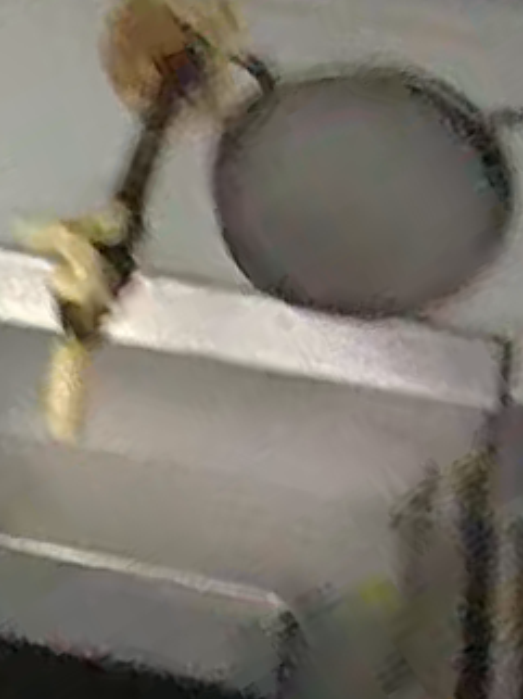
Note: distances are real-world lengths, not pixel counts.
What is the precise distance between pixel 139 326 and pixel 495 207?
0.837 feet

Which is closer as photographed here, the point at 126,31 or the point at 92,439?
the point at 126,31

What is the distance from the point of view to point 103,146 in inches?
31.94

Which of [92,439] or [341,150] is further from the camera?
[92,439]

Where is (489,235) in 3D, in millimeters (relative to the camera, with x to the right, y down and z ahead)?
(146, -73, 800)

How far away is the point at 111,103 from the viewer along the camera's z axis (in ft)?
2.604

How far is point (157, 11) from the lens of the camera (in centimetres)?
74.9

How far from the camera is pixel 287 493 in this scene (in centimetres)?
88.7

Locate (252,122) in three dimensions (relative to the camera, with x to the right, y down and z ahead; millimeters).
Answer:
(-5, -145, 792)

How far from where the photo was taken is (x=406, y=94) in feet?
2.471

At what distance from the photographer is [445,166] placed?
2.552 feet

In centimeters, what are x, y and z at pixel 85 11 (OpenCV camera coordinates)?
(-10.8, -20.8, 76.4)

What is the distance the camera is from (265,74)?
0.773 m

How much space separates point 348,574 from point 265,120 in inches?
12.77

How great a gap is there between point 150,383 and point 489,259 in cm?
24.7

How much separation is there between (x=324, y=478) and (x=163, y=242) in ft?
0.662

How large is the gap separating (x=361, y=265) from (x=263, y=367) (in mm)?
100

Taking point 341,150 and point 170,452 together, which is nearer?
point 341,150

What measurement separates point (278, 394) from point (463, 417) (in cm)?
12.8

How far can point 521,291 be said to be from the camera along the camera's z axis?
2.727ft

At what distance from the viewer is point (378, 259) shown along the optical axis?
833 millimetres
